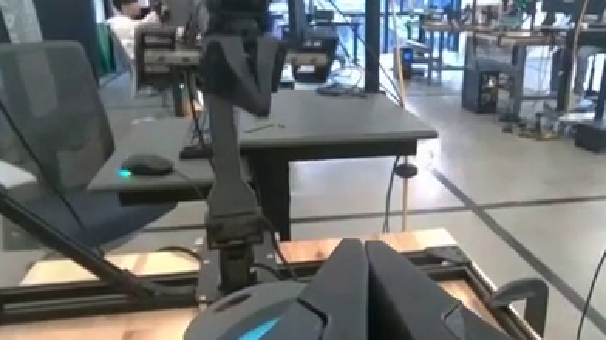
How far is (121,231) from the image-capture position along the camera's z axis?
70.68 inches

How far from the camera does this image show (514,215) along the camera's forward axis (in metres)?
2.96

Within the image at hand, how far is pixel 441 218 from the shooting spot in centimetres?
297.2

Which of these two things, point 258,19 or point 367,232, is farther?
point 367,232

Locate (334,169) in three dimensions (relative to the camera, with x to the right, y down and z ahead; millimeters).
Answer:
(240, -5, 3759)

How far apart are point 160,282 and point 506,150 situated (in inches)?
151.46

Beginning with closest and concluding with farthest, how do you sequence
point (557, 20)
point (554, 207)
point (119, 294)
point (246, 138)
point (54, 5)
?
point (119, 294)
point (246, 138)
point (554, 207)
point (557, 20)
point (54, 5)

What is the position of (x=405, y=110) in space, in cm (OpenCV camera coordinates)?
(27.0, -15.5, 130.4)

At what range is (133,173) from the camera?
1111 millimetres

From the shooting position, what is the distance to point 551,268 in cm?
241.6

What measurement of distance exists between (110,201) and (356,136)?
117.1 cm

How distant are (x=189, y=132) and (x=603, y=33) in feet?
12.99

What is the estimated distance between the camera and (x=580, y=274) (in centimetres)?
234.9

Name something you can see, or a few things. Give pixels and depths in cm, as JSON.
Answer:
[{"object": "desk", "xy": [294, 124], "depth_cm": 118.1}]

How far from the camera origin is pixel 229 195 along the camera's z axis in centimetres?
73.7

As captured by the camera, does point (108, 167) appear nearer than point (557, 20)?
Yes

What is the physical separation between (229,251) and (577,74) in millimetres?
4649

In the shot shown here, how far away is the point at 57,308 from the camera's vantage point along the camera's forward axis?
73.1 centimetres
